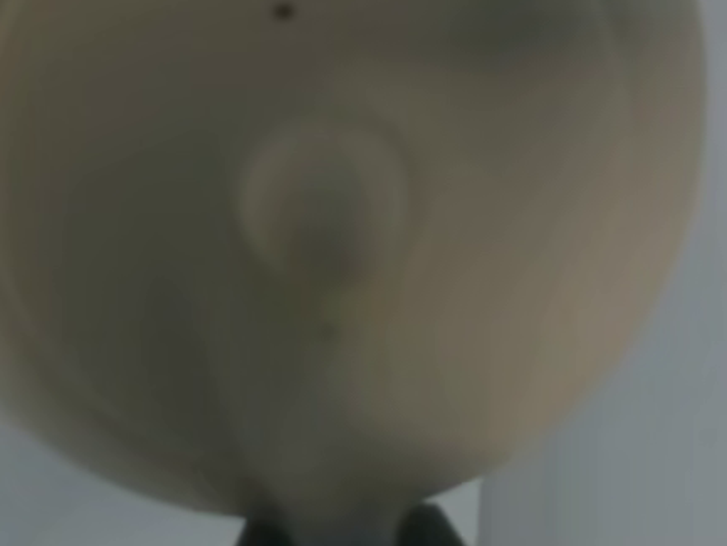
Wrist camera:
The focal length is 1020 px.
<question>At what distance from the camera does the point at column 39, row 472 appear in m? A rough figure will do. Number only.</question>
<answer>0.24</answer>
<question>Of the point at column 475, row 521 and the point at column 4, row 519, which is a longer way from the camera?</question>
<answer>point at column 475, row 521</answer>
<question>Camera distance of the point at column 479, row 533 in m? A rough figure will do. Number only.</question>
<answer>0.36</answer>
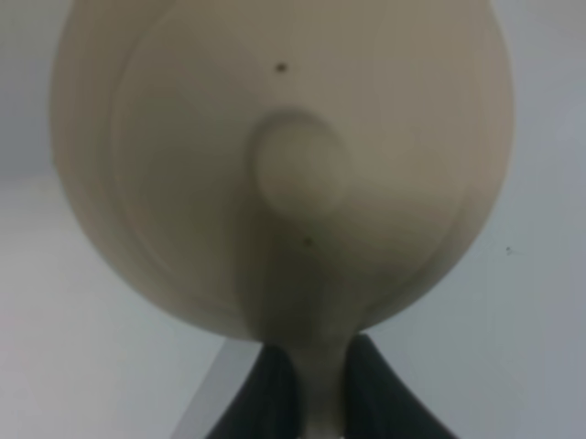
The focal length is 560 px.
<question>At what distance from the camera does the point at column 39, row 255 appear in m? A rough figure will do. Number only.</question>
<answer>0.20</answer>
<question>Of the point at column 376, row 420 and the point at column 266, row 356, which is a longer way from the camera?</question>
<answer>point at column 266, row 356</answer>
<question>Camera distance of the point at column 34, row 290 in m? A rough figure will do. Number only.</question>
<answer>0.21</answer>
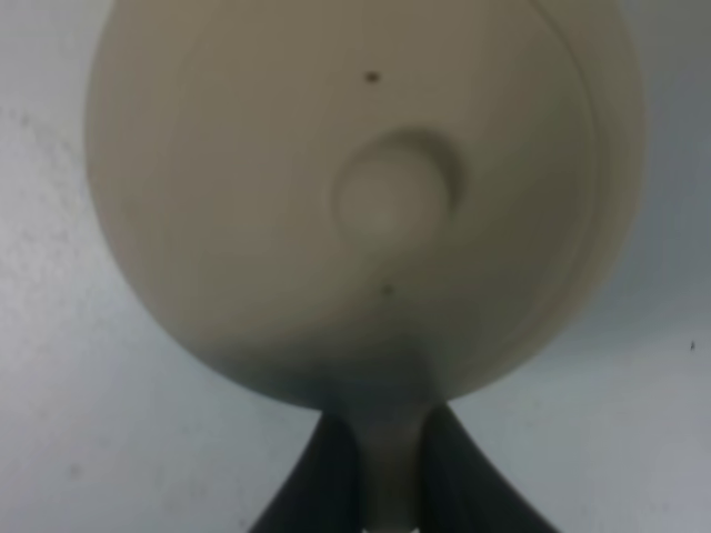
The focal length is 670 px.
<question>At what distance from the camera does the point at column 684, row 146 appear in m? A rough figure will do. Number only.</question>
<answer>0.16</answer>
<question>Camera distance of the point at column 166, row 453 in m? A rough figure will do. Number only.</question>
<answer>0.17</answer>
